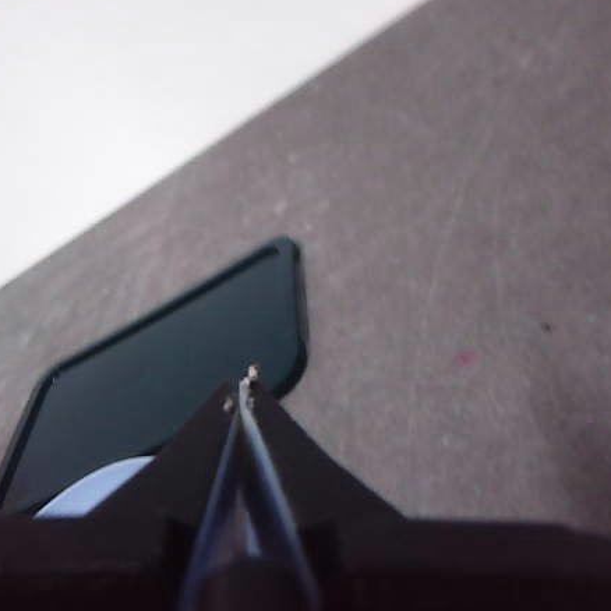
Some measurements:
Q: Is the tray at (161, 377) on the left or right of the gripper as seen in the photo?
A: left
Q: How far does the arm still need to advance before the fingertips are even with the tray at (161, 377), in centimetres?
A: 27.7 cm
